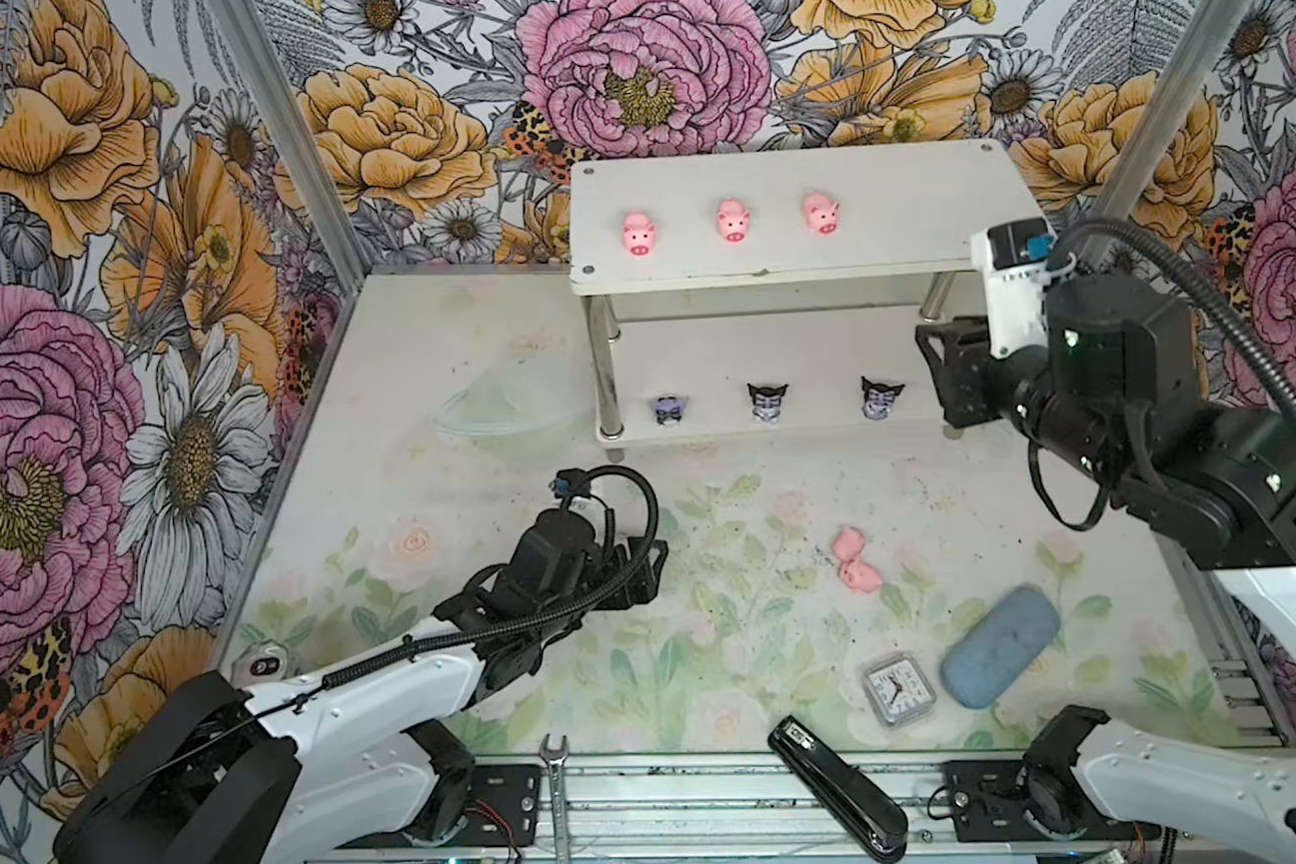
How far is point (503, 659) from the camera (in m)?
0.63
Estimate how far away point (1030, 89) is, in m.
1.04
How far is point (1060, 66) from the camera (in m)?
1.01
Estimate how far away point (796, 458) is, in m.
1.01
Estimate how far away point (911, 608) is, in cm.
88.6
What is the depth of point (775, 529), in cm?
94.5
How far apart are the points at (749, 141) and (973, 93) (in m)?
0.31
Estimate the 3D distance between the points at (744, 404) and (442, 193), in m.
0.57
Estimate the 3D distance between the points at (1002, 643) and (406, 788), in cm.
61.3
